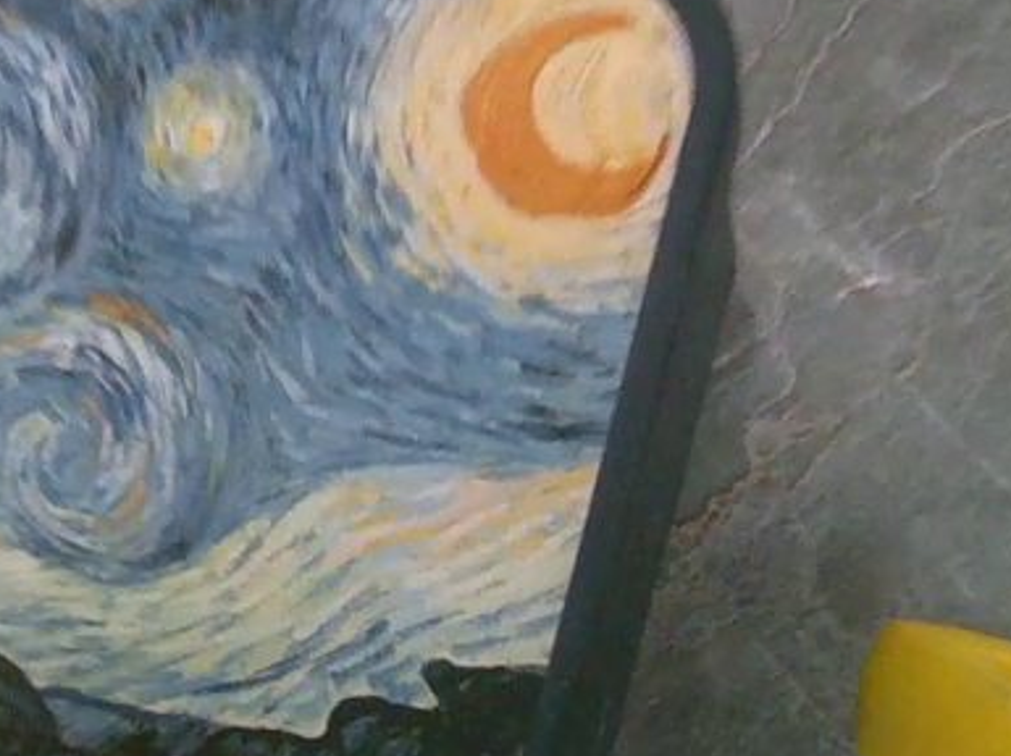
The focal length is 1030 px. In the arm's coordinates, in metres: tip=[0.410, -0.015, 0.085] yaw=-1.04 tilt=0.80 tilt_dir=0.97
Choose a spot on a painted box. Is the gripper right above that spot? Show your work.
Painted box: at (106, 300)
Where the gripper would land: (369, 671)
Offset right in the picture ~ -0.026 m
Offset up in the picture ~ 0.036 m
Picture right, in the arm's axes = (cos(yaw), sin(yaw)) = (cos(-1.04), sin(-1.04)) = (0.506, -0.862)
Picture up, in the arm's axes = (-sin(yaw), cos(yaw)) = (0.862, 0.506)
Move = offset right * picture right + offset up * picture up = -0.026 * (0.506, -0.862) + 0.036 * (0.862, 0.506) = (0.018, 0.041) m
Target = tip + move = (0.410, -0.015) + (0.018, 0.041) = (0.428, 0.026) m
Length of the move = sqrt(0.018**2 + 0.041**2) = 0.045 m
Lined up (within 0.02 m)? 0.045 >= 0.02, so no
